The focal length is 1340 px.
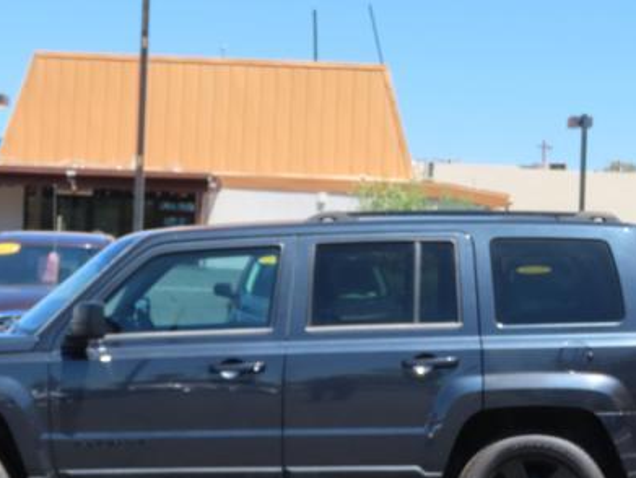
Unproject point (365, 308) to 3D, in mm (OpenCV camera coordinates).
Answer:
(236, 346, 6733)

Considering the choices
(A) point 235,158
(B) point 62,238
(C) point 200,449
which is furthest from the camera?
(A) point 235,158

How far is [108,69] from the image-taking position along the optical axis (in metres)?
36.1

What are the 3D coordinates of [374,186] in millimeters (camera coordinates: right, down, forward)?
(1329, -1236, 31491)

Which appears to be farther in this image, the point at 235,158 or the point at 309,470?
the point at 235,158

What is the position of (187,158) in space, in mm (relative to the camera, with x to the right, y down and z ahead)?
(-3455, -2140, 35534)

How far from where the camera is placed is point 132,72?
36025 millimetres

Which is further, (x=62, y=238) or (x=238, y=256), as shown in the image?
(x=62, y=238)

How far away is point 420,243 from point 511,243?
47 centimetres

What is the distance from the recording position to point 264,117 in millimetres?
35800

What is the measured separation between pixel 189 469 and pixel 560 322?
1.98 metres

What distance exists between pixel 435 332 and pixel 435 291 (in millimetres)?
222

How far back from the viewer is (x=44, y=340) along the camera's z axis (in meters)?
6.61

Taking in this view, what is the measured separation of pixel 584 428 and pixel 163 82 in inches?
1197

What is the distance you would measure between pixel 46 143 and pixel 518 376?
99.0 feet

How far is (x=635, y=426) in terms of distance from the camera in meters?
6.62

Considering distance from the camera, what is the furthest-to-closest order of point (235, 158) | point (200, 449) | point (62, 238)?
1. point (235, 158)
2. point (62, 238)
3. point (200, 449)

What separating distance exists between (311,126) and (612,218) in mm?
28923

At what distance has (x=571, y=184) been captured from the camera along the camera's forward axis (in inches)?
2020

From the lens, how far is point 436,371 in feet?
21.6

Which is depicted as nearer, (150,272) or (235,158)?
(150,272)

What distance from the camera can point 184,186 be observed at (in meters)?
31.8

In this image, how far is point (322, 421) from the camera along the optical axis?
6.53 meters
